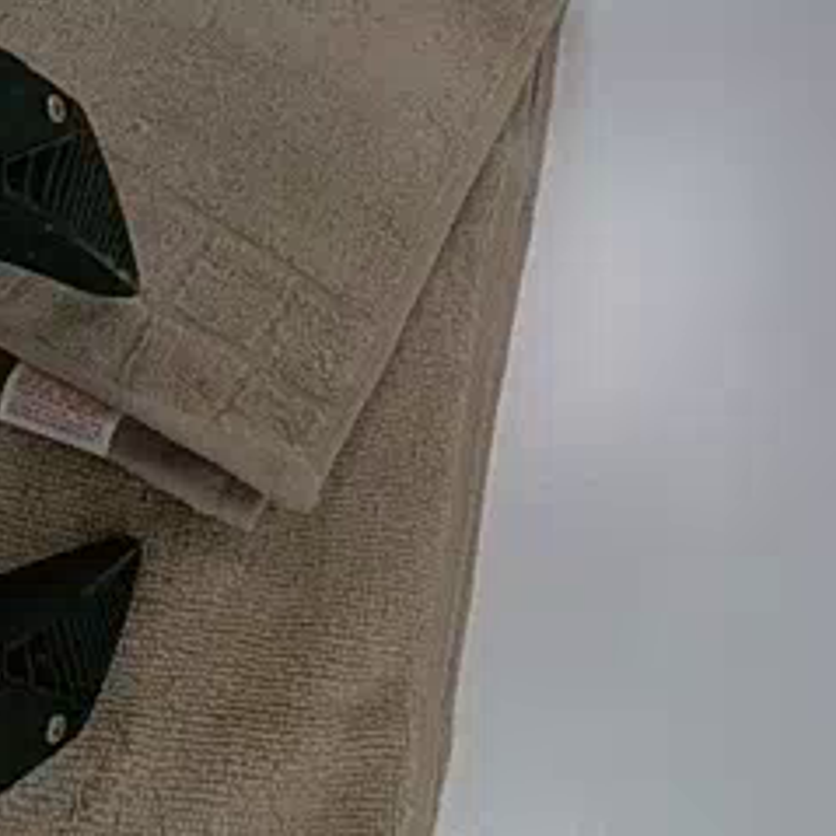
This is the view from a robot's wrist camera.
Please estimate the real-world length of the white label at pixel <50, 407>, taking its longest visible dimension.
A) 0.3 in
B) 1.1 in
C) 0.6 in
B
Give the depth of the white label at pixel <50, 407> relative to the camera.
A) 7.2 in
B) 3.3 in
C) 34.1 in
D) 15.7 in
A
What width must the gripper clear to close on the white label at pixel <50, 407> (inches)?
0.5 in
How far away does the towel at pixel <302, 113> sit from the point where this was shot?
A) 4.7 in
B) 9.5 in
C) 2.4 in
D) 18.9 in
B
